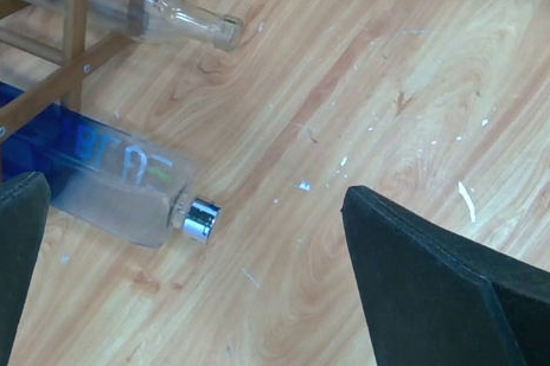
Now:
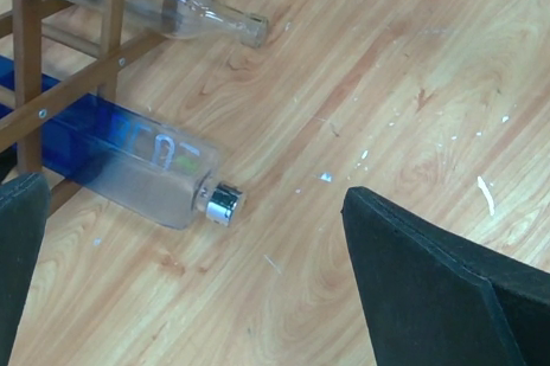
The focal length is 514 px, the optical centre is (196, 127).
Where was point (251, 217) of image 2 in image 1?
[228, 229]
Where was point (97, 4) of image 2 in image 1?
[58, 4]
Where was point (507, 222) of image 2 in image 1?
[489, 228]
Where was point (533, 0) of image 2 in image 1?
out of view
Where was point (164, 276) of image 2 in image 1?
[137, 294]
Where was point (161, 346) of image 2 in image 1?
out of view
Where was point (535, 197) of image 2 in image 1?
[515, 202]
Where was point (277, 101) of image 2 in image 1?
[252, 106]
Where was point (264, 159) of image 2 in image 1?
[240, 167]
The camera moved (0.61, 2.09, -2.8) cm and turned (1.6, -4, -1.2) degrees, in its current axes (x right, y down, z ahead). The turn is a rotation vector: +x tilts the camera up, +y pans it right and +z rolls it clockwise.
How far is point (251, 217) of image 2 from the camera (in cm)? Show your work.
Match in image 1: (228, 229)
Lens distortion: small
With the camera's turn undone = (228, 229) rotated by (-1.6, 4, 1.2) degrees = (262, 246)
Disparity in y = 246 − 217 = 29 px
Pixels from centre = 246 − 127 = 119 px
Depth = (focal length × move down − pixels from centre × move ahead) ÷ disparity = (514 × 2.09 − 119 × (-2.8)) ÷ 29 = (1074.26 − (-333.2)) ÷ 29 = 1407.46 ÷ 29 = 48.5 cm
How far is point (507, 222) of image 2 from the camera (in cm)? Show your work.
Match in image 1: (489, 228)
Lens distortion: small
With the camera's turn undone = (489, 228) rotated by (-1.6, 4, 1.2) degrees = (538, 255)
Disparity in y = 255 − 222 = 33 px
Pixels from centre = 255 − 127 = 128 px
Depth = (focal length × move down − pixels from centre × move ahead) ÷ disparity = (514 × 2.09 − 128 × (-2.8)) ÷ 33 = (1074.26 − (-358.4)) ÷ 33 = 1432.66 ÷ 33 = 43.4 cm
